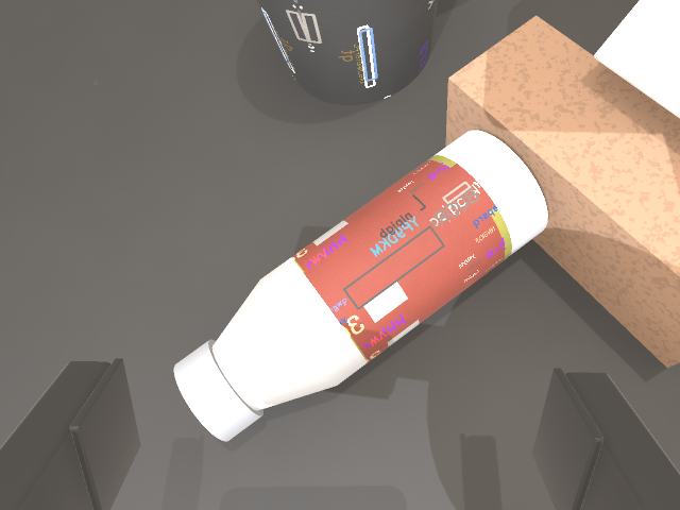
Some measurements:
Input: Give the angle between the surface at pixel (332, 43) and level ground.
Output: 87 deg
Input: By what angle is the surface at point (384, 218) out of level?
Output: 16 deg
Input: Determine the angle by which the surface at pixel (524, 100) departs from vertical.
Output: 90 deg
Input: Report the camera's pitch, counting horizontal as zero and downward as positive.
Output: 65 deg
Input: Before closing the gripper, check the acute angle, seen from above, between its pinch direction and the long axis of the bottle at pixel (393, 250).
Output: 36 deg
